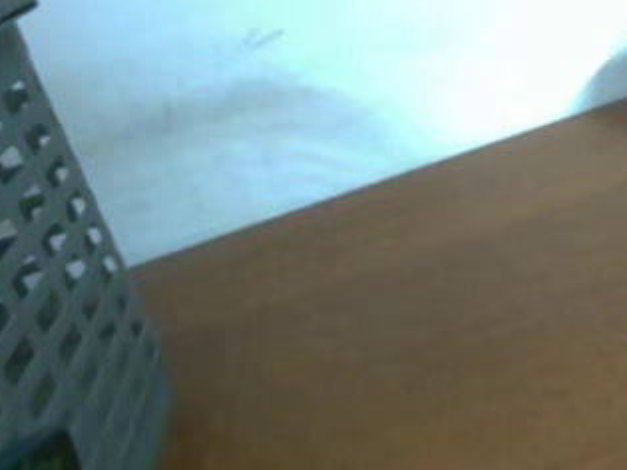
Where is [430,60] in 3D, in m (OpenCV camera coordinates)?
(0.115, -0.170, 0.618)

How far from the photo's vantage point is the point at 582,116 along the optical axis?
62.5cm

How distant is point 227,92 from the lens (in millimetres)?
636

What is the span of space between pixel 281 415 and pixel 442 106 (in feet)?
1.161

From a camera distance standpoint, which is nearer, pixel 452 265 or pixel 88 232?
pixel 88 232

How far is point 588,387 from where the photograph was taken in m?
0.359

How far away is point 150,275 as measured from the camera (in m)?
0.679

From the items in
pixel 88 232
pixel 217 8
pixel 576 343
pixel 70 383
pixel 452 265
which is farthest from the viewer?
pixel 217 8

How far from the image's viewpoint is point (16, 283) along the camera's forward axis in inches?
13.32

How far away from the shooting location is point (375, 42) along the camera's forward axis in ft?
2.004

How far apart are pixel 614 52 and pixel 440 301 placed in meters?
0.340

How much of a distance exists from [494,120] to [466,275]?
0.754 ft

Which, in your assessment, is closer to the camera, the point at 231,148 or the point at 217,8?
the point at 217,8

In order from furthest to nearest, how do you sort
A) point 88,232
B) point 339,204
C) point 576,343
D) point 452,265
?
point 339,204
point 452,265
point 88,232
point 576,343

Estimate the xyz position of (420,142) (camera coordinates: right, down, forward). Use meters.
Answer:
(0.112, -0.096, 0.658)

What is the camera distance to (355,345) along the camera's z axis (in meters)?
0.469

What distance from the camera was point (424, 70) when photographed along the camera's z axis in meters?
0.623

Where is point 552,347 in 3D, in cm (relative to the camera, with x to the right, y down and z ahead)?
(15.1, 7.1, 39.3)

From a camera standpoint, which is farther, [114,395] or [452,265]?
[452,265]

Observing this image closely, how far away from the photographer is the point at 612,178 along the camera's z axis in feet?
1.696

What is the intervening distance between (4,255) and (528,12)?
49.3cm

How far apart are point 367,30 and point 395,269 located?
23.4 centimetres

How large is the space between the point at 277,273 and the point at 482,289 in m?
0.200
